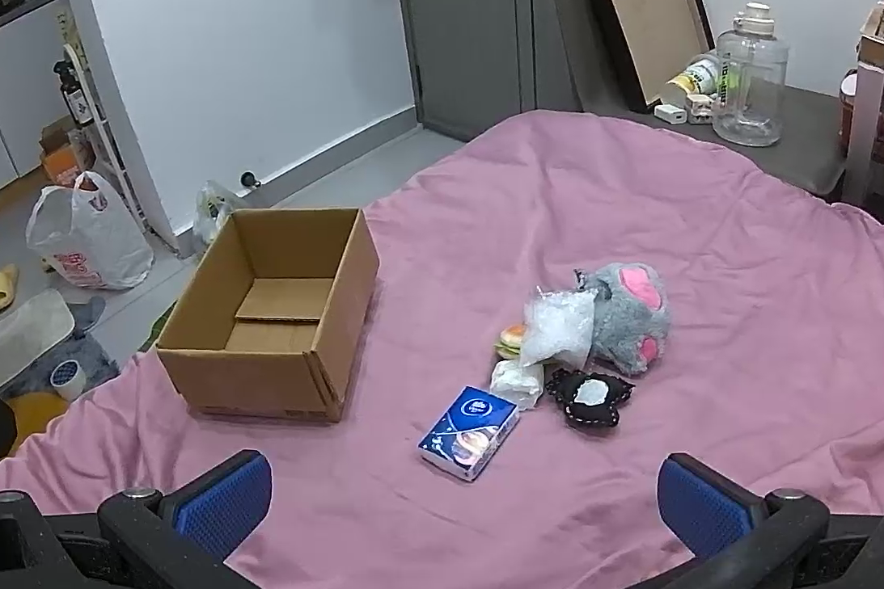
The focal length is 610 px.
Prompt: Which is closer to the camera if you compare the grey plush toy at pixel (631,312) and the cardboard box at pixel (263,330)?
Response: The grey plush toy.

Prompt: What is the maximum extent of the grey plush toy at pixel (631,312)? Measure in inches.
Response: 3.8 in.

